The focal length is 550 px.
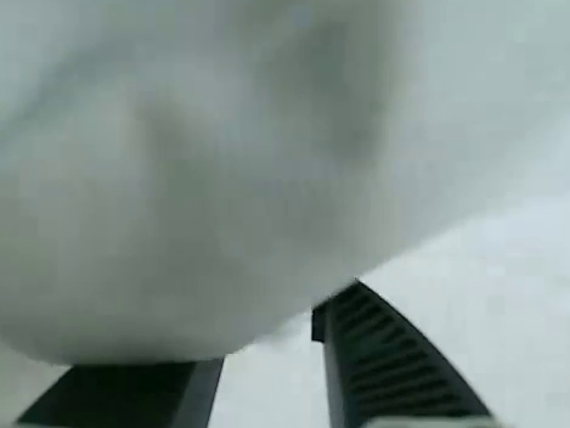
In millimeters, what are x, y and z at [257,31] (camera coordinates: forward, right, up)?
(142, -7, 48)

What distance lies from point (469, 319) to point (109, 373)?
0.324ft

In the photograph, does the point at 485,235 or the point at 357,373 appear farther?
the point at 485,235

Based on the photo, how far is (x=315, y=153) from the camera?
0.140m

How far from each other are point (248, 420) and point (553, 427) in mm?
89

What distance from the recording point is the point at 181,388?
98mm

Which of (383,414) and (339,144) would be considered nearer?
(383,414)

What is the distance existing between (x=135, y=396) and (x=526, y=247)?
0.363 ft

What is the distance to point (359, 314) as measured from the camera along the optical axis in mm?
119

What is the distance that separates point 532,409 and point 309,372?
0.217 ft

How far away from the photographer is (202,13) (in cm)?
14.1

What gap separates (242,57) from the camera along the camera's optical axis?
14.2cm

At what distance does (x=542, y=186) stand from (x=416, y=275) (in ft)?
0.138

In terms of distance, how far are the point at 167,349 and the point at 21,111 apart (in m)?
0.073

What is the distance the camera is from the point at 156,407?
0.305 ft

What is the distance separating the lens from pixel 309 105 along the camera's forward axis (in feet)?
0.464

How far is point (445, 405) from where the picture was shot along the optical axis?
9.3cm

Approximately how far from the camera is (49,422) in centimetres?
8.9

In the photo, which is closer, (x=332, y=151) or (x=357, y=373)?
(x=357, y=373)

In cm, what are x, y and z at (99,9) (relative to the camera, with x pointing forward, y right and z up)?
(13.9, -4.8, 5.2)

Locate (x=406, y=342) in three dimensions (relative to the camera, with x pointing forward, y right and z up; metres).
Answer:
(0.109, 0.024, -0.025)
